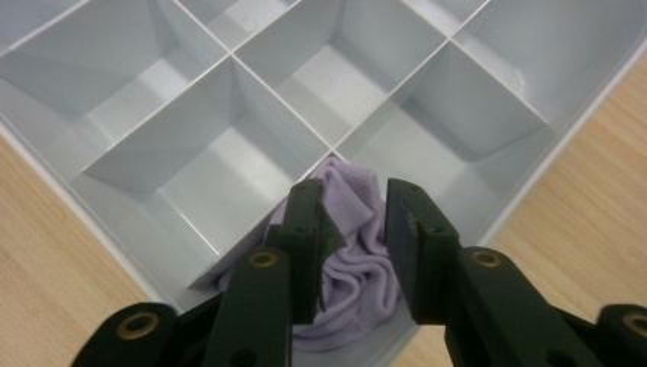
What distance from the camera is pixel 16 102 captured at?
13.5cm

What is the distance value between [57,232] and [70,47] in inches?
3.72

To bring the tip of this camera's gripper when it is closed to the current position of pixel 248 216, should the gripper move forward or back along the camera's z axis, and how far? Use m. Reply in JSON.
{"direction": "forward", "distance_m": 0.069}

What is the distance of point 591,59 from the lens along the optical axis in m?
0.172

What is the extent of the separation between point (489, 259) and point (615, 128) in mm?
223

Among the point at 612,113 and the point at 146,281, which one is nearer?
the point at 146,281

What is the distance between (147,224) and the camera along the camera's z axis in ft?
0.481

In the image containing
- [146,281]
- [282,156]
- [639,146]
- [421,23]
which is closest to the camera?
[146,281]

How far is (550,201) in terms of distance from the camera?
201 millimetres

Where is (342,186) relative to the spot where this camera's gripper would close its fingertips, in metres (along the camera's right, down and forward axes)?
(-0.001, -0.005, 0.012)

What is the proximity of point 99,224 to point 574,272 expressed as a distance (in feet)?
0.779

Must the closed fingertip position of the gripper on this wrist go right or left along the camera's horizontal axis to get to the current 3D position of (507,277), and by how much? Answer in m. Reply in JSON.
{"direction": "right", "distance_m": 0.025}

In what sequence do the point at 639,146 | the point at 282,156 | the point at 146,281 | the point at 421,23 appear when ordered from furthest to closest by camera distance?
the point at 639,146 > the point at 282,156 > the point at 421,23 > the point at 146,281

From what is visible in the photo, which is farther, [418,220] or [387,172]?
[387,172]

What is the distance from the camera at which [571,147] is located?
21.0 centimetres

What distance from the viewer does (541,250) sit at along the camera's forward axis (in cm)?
19.4

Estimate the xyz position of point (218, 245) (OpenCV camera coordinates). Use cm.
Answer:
(-5.5, 3.3, 17.7)

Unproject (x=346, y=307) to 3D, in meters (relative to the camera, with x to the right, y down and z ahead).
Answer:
(0.009, 0.049, 0.131)

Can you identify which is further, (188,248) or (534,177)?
(188,248)

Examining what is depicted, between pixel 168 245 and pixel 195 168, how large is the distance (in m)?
0.051

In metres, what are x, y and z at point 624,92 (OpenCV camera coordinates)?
(0.204, -0.061, 0.222)

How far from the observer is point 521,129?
6.38 inches

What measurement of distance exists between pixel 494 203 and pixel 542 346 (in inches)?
3.94

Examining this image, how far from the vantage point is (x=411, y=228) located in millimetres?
77

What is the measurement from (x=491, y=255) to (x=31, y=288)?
0.213 m

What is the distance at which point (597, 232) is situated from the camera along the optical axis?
0.199m

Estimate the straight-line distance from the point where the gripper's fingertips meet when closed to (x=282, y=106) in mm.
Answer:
56
